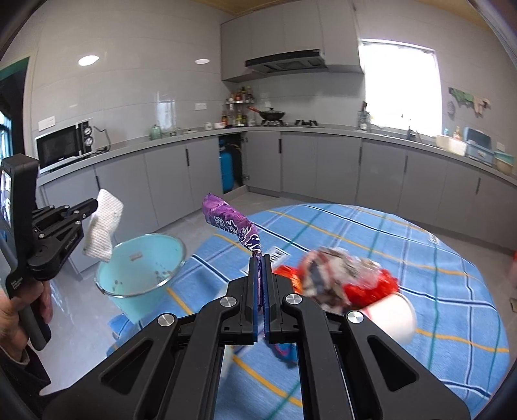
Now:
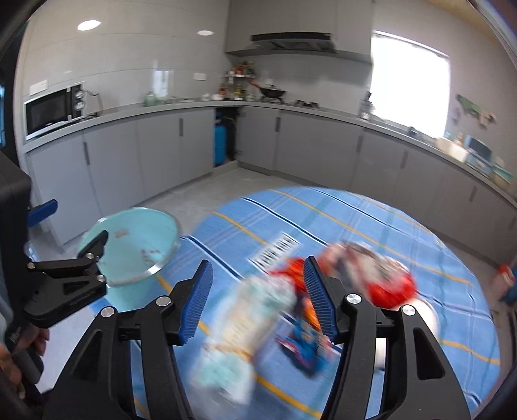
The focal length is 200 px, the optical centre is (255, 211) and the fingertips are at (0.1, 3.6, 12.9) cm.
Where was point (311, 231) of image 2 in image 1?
[300, 243]
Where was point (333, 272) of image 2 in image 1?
[308, 274]
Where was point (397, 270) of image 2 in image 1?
[371, 269]
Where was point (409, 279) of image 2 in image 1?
[387, 276]
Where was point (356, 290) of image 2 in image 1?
[330, 289]
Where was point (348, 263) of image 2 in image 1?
[320, 265]
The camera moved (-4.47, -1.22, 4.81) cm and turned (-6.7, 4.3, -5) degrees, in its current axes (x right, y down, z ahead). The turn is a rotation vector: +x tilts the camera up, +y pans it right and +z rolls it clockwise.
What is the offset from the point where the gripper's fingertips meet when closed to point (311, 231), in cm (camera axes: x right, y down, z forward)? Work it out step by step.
In image 1: (300, 243)
Lens distortion: small
Corrected for the turn = (300, 243) rotated by (6.7, -4.3, 5) degrees = (282, 222)
Parallax in x = 282 − 311 = -29 px
Pixels from centre = 282 − 255 = 27 px
Depth = (focal length × move right − pixels from centre × move ahead) ÷ parallax = (200 × (-4.47) − 27 × 4.81) ÷ (-29) = (-894 − 129.87) ÷ (-29) = -1023.87 ÷ (-29) = 35.3 cm
Right of the camera ≈ 10.2 cm
Down from the camera ≈ 3.6 cm
From the fingertips = (right, down, depth) − fingertips = (10.2, 3.6, 35.3) − (0.1, 3.6, 12.9) = (10.1, 0.0, 22.4) cm
Between the fingers? no
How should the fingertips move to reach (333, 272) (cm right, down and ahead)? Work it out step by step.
In image 1: (308, 274)
Lens distortion: too large to triangulate
Depth ≈ 19.9 cm
Right of the camera ≈ 8.5 cm
Down from the camera ≈ 6.6 cm
From the fingertips = (right, down, depth) − fingertips = (8.5, 6.6, 19.9) − (0.1, 3.6, 12.9) = (8.4, 3.0, 7.0) cm
Between the fingers? no
